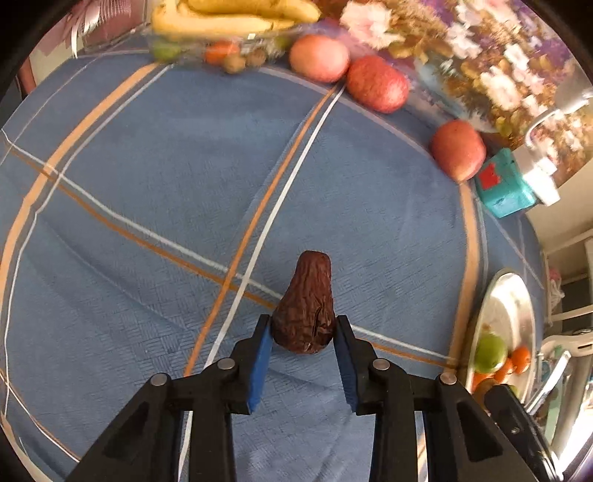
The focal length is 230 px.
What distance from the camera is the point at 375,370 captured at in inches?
2.89

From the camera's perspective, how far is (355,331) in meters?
0.147

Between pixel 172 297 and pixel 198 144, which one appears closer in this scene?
pixel 172 297

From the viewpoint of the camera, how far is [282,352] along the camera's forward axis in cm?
13.0

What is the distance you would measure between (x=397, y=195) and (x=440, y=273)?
8.2 cm

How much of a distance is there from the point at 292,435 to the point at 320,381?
4.3 centimetres

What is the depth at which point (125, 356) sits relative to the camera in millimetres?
100

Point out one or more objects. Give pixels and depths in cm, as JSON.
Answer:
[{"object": "wrinkled brown date", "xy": [304, 307], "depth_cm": 11.2}, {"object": "blue checked tablecloth", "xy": [156, 178], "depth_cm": 13.3}]

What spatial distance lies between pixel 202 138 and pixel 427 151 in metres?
0.253

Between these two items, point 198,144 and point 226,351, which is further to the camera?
point 198,144

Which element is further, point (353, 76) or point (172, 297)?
point (353, 76)

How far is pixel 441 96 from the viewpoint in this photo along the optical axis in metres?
0.213

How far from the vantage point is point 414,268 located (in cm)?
17.3

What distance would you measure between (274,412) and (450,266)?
196 mm

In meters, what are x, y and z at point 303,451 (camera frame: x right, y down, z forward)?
(0.003, 0.129, 0.115)

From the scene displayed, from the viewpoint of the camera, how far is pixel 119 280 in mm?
110

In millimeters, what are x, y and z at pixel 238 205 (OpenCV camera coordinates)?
(-41, -36, 146)

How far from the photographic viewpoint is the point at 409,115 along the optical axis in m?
0.253
